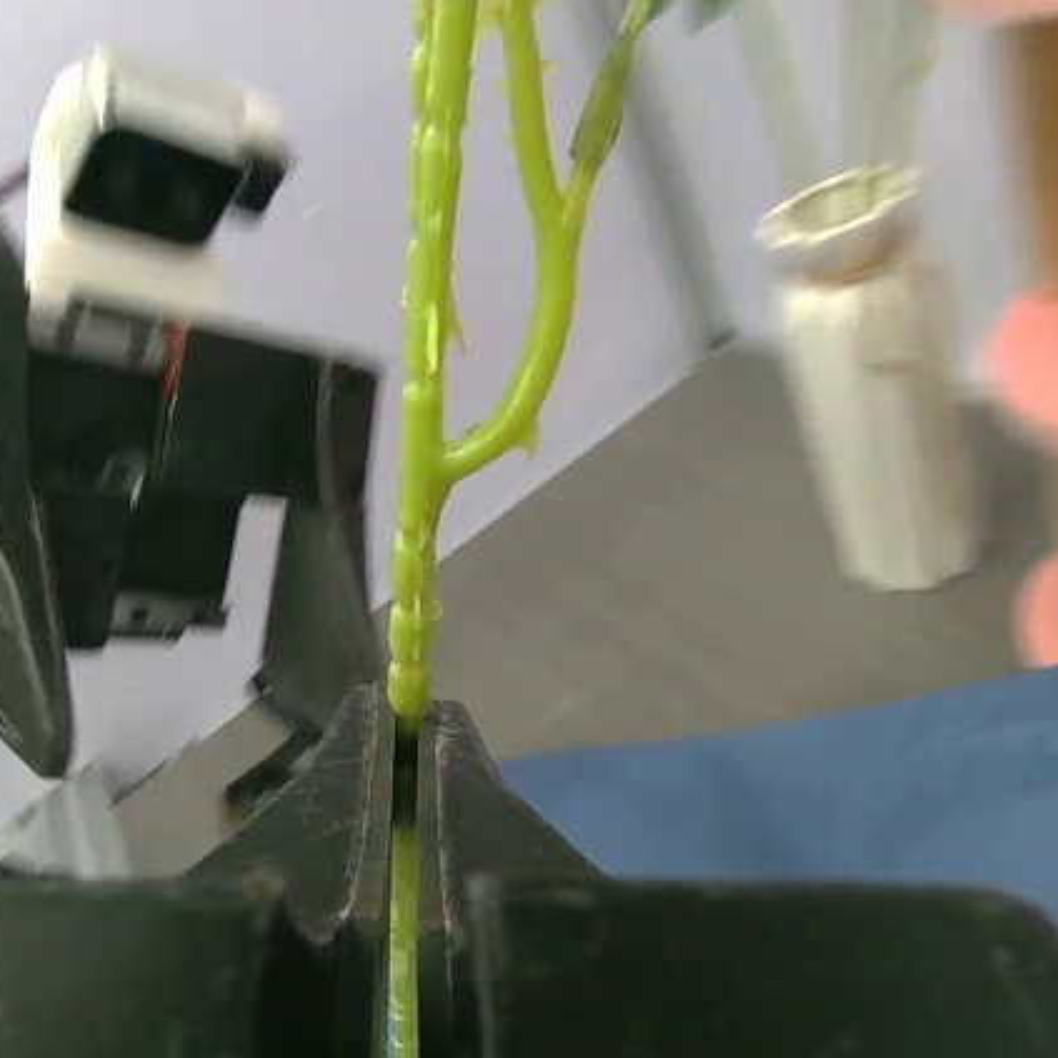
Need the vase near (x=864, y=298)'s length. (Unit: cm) 24.5 centimeters
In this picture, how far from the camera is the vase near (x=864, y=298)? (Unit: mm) 486 millimeters
